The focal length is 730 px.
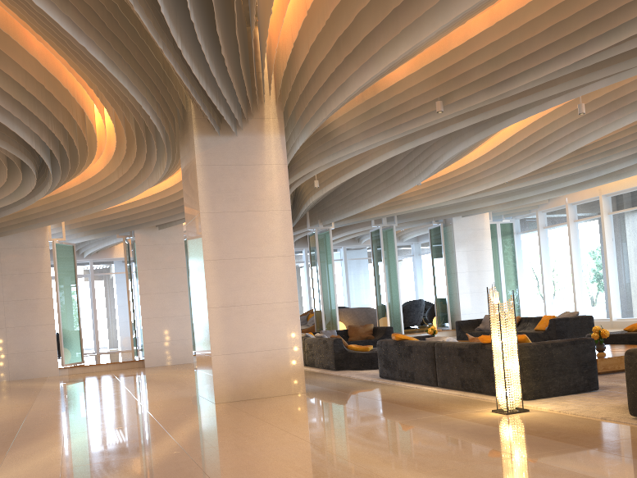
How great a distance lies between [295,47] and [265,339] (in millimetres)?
3721

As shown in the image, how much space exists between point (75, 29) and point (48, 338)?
526 inches

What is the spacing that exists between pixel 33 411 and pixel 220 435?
463 centimetres

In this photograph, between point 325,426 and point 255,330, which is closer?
point 325,426

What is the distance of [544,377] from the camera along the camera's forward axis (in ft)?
24.1

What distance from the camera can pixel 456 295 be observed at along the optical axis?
21627 mm

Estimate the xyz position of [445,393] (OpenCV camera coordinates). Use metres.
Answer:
(1.50, 1.83, 8.47)

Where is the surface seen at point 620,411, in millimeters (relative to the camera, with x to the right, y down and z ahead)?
(2615, 1497, 6205)

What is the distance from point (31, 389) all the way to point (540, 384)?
1078cm

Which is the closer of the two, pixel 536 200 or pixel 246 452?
pixel 246 452

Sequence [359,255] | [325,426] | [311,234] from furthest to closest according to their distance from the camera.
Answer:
[359,255] → [311,234] → [325,426]

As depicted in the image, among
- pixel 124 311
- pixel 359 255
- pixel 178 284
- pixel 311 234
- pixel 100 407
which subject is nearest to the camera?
pixel 100 407

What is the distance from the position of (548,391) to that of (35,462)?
4955 millimetres

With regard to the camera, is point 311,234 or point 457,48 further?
point 311,234

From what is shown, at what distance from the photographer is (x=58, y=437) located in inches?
294

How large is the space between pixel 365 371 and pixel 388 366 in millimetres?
1704

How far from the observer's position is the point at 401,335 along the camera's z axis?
10.1 metres

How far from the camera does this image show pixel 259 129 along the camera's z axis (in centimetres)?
997

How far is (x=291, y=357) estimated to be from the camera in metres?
9.73

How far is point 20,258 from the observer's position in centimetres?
1798

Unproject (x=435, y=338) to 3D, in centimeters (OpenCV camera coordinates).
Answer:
(157, 133, 965)

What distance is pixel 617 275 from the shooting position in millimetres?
18996

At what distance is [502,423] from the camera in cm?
619
